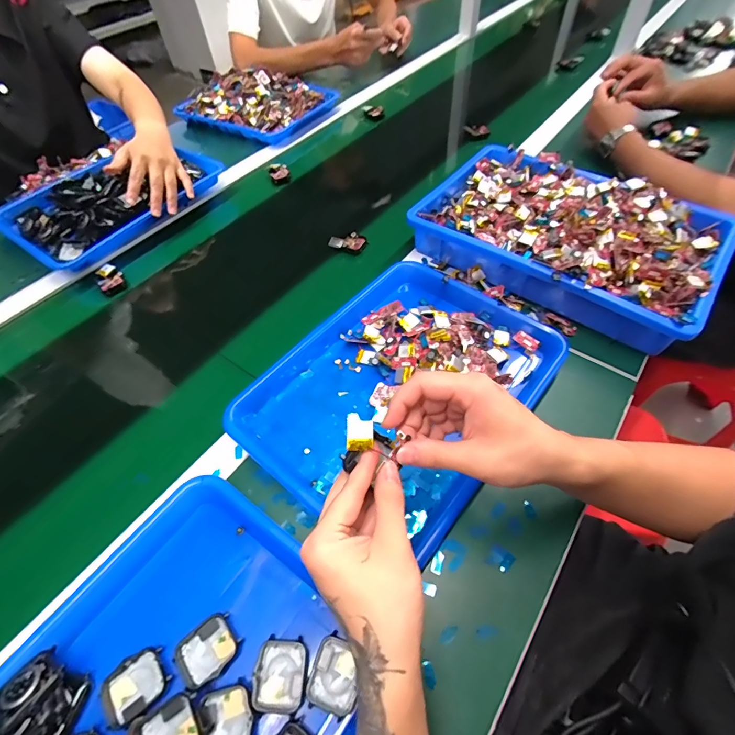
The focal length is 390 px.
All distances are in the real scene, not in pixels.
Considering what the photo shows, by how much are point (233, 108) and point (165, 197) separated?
13.75 inches

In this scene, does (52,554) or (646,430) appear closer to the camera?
(646,430)

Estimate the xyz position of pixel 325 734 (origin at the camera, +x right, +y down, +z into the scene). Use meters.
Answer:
(-0.031, 0.266, 0.286)

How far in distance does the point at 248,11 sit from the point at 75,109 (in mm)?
483

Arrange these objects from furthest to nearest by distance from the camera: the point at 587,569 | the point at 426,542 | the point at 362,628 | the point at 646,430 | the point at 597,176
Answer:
1. the point at 646,430
2. the point at 597,176
3. the point at 587,569
4. the point at 426,542
5. the point at 362,628

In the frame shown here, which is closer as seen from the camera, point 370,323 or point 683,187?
point 370,323

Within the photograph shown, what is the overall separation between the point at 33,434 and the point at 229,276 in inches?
37.95

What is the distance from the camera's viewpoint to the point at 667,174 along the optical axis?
59.7cm

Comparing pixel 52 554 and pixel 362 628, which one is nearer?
pixel 362 628

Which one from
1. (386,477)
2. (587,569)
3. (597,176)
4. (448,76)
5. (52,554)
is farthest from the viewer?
(448,76)

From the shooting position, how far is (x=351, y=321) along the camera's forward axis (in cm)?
50.7

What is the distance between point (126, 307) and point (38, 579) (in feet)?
2.000

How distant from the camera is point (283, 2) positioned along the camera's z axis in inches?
40.19

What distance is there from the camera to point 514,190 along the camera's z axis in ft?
1.914

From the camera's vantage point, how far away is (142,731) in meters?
0.275

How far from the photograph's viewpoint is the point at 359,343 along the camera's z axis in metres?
0.482

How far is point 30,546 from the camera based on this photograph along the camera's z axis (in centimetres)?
81.0

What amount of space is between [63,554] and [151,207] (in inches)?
30.04

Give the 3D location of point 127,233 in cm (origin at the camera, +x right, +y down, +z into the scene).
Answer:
(-37.0, -20.7, 60.9)

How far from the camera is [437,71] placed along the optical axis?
3.976ft

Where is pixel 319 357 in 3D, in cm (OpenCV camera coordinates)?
(-5.9, -1.2, 47.7)

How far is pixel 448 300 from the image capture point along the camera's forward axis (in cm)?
52.5

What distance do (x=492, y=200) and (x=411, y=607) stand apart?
53.9cm
